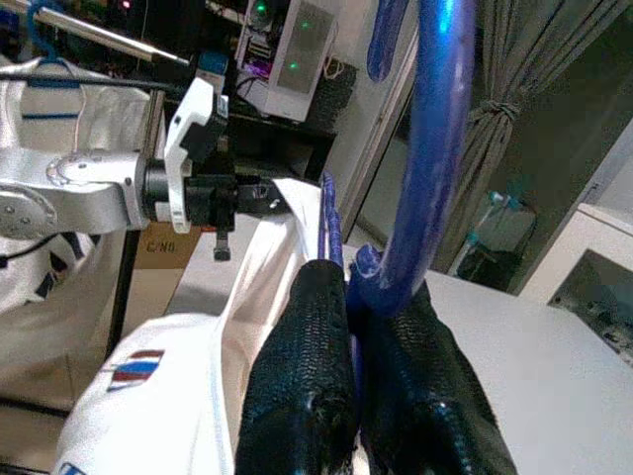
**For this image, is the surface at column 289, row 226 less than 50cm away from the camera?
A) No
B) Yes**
B)

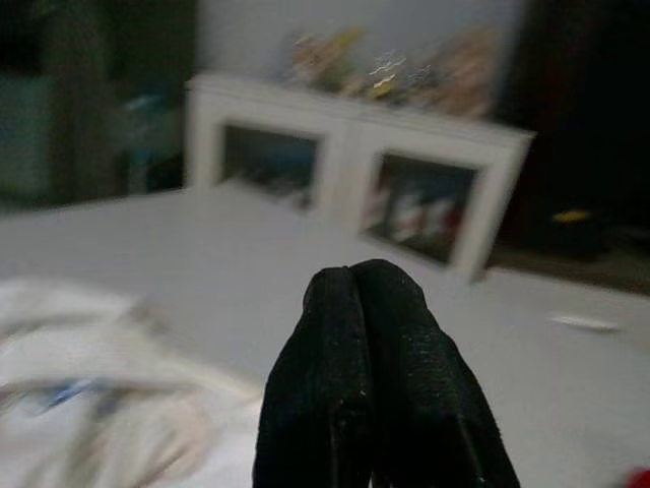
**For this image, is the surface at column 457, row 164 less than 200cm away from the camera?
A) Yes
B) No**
A)

